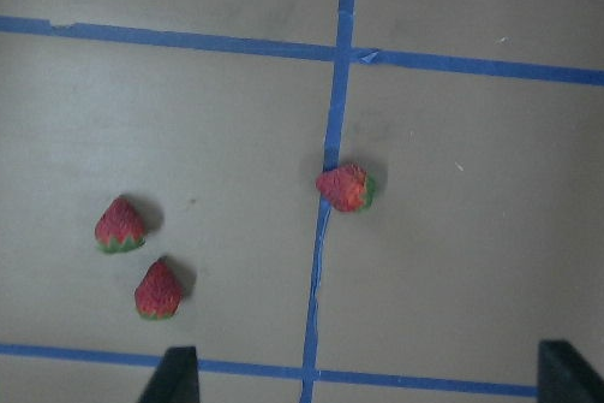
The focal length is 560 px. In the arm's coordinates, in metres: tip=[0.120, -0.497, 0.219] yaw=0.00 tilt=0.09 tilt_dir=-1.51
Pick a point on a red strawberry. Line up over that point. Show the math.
Red strawberry: pixel (346, 187)
Going straight down, the gripper lands at: (342, 182)
Error right in the picture ≈ 0.002 m
Error up in the picture ≈ -0.002 m
Picture right, in the arm's axes = (cos(yaw), sin(yaw)) = (cos(0.00), sin(0.00)) = (1.000, 0.000)
Picture up, in the arm's axes = (-sin(yaw), cos(yaw)) = (0.000, 1.000)
Move = error right · picture right + error up · picture up = 0.002 · (1.000, 0.000) + (-0.002) · (0.000, 1.000) = (0.002, -0.002) m
Goal = tip + move = (0.120, -0.497) + (0.002, -0.002) = (0.122, -0.499) m
Length of the move = √(0.002² + (-0.002)²) = 0.003 m
Lined up before moving (within 0.02 m)? 0.003 < 0.02, so yes
